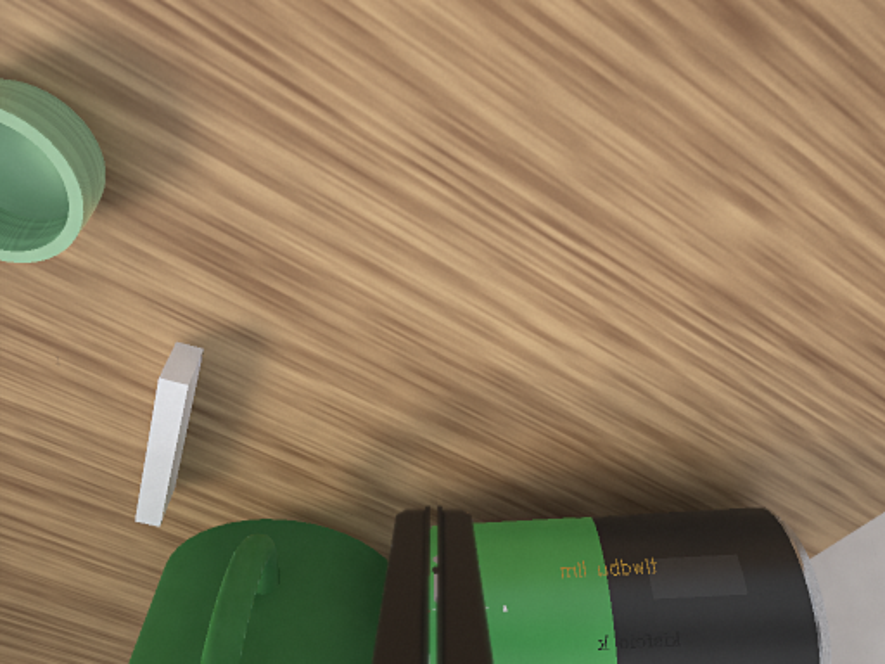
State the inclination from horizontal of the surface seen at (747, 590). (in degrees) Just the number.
69
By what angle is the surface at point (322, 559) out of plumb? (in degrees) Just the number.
1
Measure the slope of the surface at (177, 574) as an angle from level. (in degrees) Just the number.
88
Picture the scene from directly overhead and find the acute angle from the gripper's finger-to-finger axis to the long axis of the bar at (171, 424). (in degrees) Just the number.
71
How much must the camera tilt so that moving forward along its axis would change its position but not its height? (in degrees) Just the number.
53
